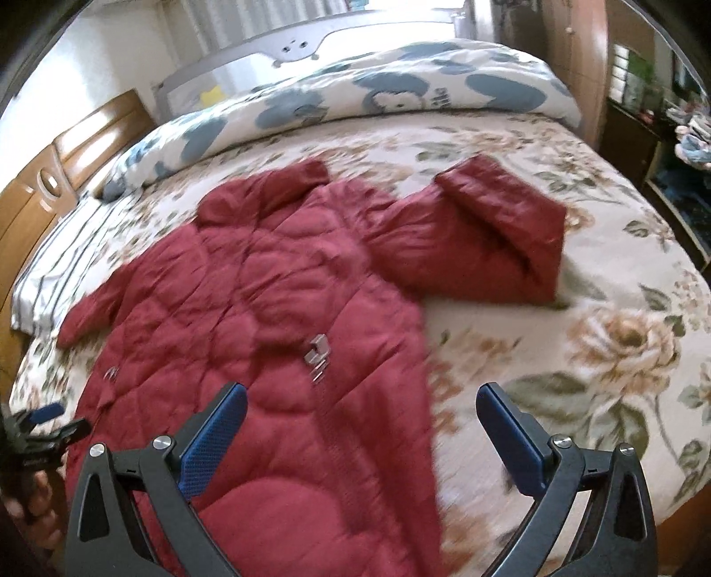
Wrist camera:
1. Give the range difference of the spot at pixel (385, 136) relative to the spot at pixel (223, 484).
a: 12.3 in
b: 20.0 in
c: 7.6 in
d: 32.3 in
b
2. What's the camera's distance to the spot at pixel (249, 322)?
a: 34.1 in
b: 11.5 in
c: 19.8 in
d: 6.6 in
b
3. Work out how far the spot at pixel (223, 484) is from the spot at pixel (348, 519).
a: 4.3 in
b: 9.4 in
a
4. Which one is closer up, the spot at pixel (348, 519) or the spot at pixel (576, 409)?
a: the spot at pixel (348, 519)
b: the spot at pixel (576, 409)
a
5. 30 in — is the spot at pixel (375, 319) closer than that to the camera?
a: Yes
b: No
a
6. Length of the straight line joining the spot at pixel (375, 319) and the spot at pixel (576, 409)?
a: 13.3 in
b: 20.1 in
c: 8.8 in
c
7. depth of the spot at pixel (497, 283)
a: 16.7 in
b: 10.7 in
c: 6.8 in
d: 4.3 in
b
